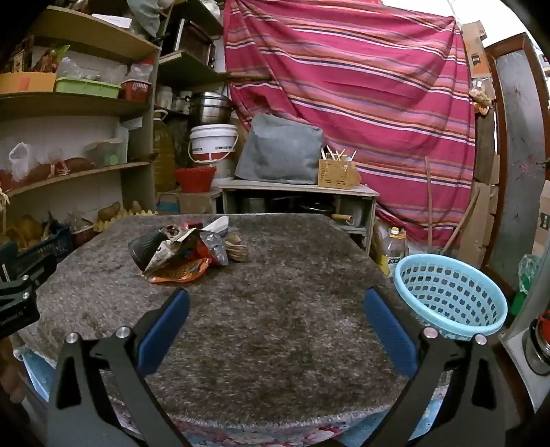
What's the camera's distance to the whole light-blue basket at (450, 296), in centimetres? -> 34
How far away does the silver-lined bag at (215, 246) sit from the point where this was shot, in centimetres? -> 33
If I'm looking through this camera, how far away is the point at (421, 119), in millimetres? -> 1055
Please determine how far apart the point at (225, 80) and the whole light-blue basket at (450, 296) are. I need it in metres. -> 1.66
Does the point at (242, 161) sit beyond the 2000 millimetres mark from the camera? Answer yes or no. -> No
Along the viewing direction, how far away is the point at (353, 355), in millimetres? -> 181
